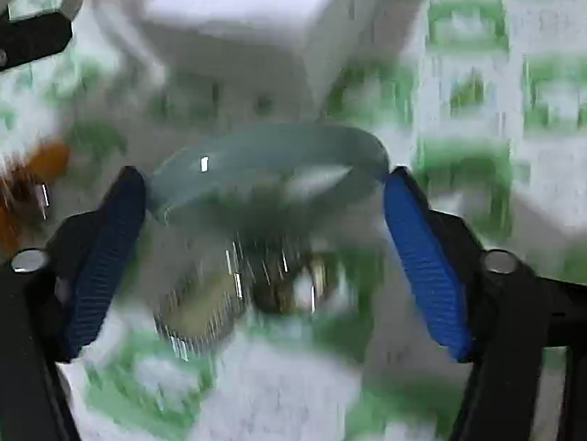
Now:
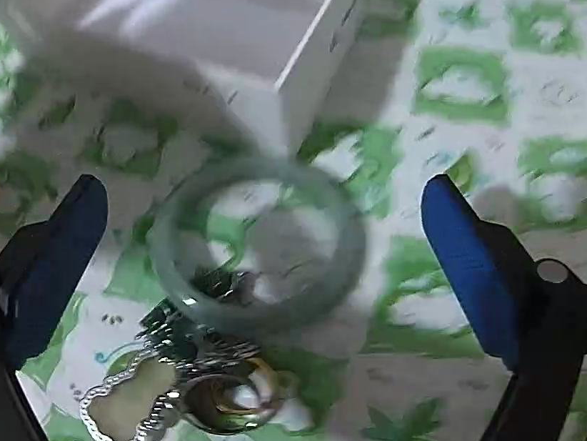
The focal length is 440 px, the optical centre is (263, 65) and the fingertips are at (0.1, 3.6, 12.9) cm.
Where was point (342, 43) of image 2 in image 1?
[361, 1]
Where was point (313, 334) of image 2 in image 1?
[355, 230]
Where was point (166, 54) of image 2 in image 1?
[212, 31]
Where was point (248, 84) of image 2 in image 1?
[281, 48]
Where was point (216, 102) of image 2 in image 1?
[256, 63]
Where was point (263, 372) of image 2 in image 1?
[316, 263]
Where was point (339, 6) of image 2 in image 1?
out of view
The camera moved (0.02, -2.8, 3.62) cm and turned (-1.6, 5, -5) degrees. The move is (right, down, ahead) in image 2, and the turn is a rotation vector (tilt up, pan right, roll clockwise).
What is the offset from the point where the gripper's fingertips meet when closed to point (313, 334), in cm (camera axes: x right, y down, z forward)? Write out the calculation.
In image 1: (355, 230)
Lens distortion: too large to triangulate
Depth by eye ≈ 12.3 cm
Right of the camera ≈ 1.6 cm
Down from the camera ≈ 8.7 cm
From the fingertips = (right, down, depth) − fingertips = (1.6, 8.7, 12.3) − (0.1, 3.6, 12.9) = (1.5, 5.1, -0.6) cm
Between the fingers? no
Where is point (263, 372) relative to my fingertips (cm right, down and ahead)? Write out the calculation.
In image 1: (316, 263)
Lens distortion: too large to triangulate
Depth by eye ≈ 11.6 cm
Right of the camera ≈ 0.0 cm
Down from the camera ≈ 9.8 cm
From the fingertips = (right, down, depth) − fingertips = (0.0, 9.8, 11.6) − (0.1, 3.6, 12.9) = (-0.1, 6.2, -1.3) cm
Between the fingers? no
